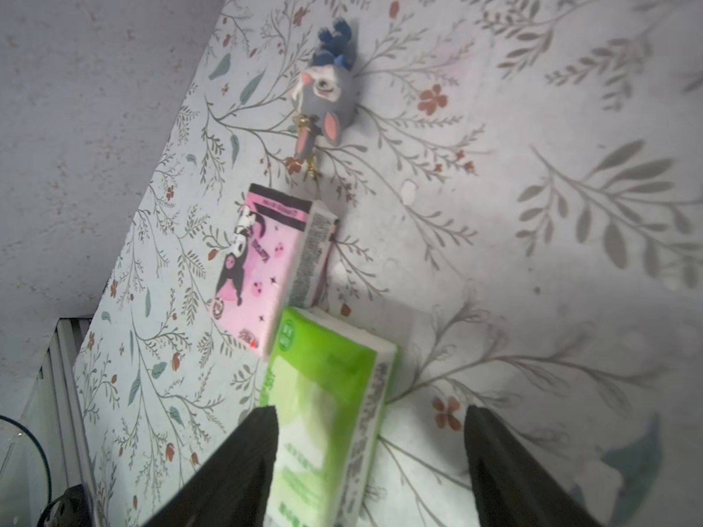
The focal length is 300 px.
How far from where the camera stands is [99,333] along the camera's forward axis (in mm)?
328

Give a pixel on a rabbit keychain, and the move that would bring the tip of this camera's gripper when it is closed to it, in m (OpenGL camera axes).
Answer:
(327, 91), offset (-0.018, 0.127, -0.047)

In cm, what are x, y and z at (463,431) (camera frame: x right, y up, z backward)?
(4.2, -5.8, -10.8)

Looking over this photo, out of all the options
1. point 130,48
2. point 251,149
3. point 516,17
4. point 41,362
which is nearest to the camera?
point 516,17

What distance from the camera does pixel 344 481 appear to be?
0.362 feet

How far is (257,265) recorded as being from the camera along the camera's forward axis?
14.8 centimetres

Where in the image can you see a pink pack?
(261, 269)

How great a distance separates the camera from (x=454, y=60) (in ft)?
0.438

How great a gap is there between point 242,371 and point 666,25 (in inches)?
9.38

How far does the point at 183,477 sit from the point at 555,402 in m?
0.227

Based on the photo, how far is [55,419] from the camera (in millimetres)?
363

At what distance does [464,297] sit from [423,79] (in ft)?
0.331

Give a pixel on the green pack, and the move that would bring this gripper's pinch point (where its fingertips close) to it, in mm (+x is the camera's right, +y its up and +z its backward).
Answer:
(327,410), offset (-15, -1, -14)

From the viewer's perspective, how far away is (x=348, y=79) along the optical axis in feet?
0.486

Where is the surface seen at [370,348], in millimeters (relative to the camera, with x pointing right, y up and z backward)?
(7, -29, -109)

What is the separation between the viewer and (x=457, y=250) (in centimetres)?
12.0

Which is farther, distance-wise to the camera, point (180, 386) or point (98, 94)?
point (98, 94)

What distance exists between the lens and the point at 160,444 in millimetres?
227

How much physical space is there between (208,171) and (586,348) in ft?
0.884

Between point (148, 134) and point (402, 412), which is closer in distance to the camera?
point (402, 412)
